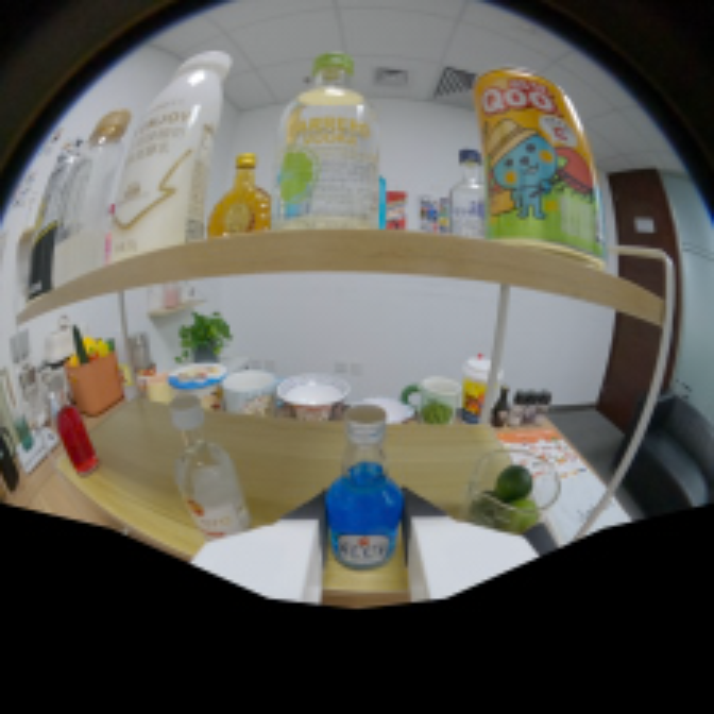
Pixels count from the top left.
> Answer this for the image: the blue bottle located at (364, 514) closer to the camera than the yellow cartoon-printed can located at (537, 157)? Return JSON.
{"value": false}
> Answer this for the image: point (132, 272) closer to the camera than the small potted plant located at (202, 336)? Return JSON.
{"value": true}
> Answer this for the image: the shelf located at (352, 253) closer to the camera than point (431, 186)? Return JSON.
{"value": true}
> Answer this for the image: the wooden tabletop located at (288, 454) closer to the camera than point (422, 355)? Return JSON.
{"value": true}
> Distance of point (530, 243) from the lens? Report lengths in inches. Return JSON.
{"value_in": 2.9}
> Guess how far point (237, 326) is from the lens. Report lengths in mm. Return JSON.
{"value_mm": 1987}
